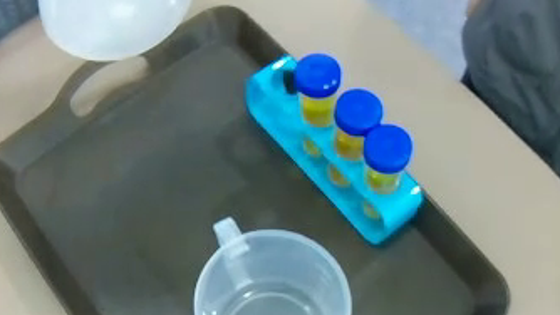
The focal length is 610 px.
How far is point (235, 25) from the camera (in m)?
0.56
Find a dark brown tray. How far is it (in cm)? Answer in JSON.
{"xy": [113, 193], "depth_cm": 51.2}
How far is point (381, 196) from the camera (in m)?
0.45
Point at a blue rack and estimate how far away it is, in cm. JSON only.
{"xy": [274, 108], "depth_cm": 49.2}
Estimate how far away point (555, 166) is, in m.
0.63
